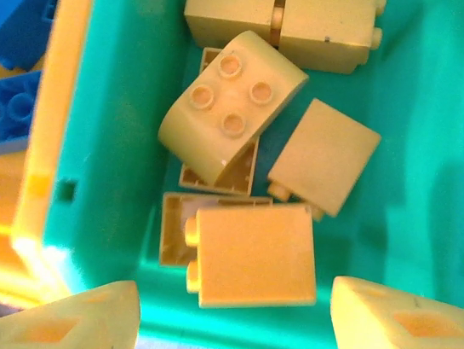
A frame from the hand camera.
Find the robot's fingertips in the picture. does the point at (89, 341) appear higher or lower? lower
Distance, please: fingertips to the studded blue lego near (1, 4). about 0.168 m
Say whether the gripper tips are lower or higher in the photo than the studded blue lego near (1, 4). lower
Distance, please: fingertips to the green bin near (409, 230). about 0.062 m
